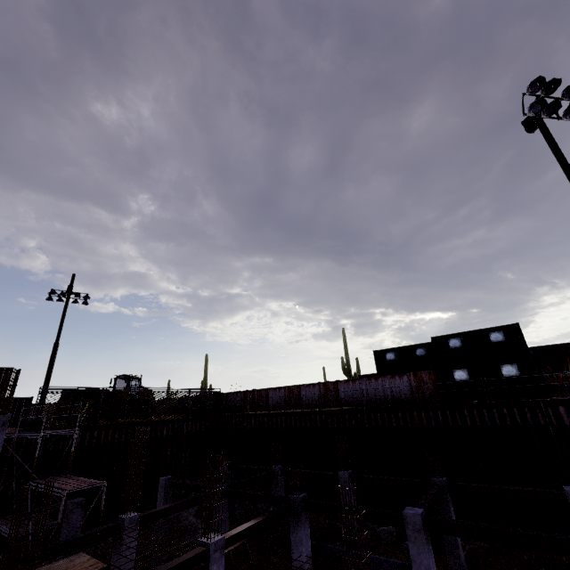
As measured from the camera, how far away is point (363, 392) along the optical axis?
23969 mm

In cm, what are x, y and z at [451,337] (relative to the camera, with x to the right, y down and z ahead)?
(1371, 438, 2353)

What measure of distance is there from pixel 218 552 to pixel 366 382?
57.9ft

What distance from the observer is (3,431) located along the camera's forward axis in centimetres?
926

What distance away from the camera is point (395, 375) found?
22.9 meters

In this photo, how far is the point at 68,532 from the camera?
1351 cm

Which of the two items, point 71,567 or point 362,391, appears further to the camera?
point 362,391

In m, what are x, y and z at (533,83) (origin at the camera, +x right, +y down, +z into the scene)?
(9.33, -7.59, 10.72)

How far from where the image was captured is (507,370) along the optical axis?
1897cm

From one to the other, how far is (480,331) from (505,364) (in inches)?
151

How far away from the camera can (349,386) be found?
24.8 metres

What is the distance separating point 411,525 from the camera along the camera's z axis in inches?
391

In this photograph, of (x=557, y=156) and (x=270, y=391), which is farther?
(x=270, y=391)

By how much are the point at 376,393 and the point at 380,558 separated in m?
12.1

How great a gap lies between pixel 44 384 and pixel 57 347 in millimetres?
2548

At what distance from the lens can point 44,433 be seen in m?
14.0

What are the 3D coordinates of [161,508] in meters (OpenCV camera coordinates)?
(-5.50, 9.95, 12.71)

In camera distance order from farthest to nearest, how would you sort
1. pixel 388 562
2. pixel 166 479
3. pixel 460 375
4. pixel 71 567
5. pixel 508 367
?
1. pixel 460 375
2. pixel 508 367
3. pixel 166 479
4. pixel 388 562
5. pixel 71 567

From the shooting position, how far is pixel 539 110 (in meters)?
10.9

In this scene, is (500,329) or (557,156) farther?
(500,329)

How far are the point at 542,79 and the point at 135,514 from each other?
76.7 ft

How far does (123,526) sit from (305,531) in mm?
7360

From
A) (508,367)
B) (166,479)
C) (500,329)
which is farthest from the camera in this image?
(500,329)
